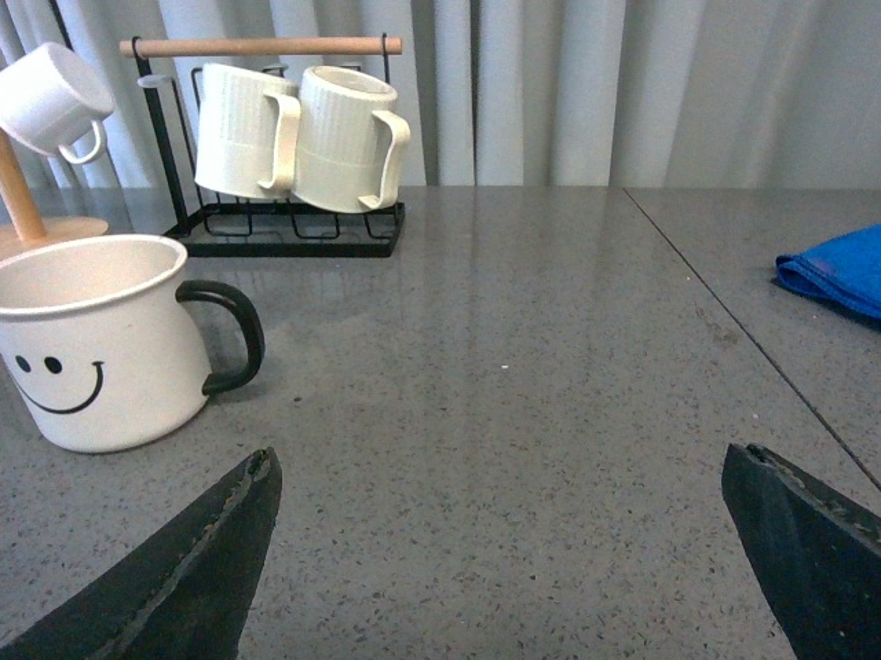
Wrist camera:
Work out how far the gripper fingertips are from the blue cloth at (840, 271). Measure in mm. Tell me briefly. Distance is 433 millimetres.
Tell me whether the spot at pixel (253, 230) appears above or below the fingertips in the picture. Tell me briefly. The spot at pixel (253, 230) appears above the fingertips in the picture.
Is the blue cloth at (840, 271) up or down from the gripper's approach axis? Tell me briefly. Shift down.
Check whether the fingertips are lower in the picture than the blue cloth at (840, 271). Yes.
